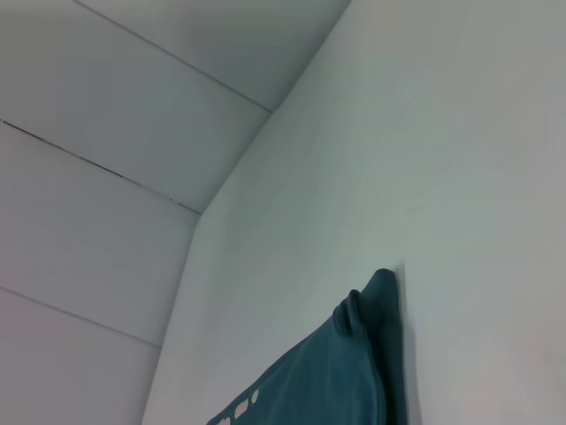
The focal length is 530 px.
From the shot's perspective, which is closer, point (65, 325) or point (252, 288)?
point (252, 288)

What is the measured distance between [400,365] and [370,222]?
172 millimetres

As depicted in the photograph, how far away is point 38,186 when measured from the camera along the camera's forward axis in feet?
3.790

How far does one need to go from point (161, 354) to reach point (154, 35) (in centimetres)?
62.3

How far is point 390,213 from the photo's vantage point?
1.589 feet

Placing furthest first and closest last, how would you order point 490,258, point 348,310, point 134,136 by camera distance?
point 134,136, point 348,310, point 490,258

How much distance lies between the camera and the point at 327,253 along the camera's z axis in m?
0.571

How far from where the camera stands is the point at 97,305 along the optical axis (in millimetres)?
1103

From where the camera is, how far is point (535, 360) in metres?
0.278

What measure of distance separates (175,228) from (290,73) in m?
0.490

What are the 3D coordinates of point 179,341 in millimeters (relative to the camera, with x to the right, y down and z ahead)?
(-200, 234, 996)

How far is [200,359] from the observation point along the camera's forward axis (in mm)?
826

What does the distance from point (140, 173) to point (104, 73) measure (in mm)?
262

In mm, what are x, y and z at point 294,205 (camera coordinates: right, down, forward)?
(9, -12, 741)

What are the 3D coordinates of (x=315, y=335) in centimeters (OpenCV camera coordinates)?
(2.3, 10.4, 46.4)

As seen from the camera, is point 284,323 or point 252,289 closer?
point 284,323

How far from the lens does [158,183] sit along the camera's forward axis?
1284 millimetres

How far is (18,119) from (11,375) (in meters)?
0.532

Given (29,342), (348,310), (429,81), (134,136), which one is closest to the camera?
(348,310)

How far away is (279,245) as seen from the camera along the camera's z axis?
72.9cm

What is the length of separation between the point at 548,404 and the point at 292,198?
534 millimetres

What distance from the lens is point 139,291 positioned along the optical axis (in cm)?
117.0

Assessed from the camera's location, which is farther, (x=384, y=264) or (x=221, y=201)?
(x=221, y=201)
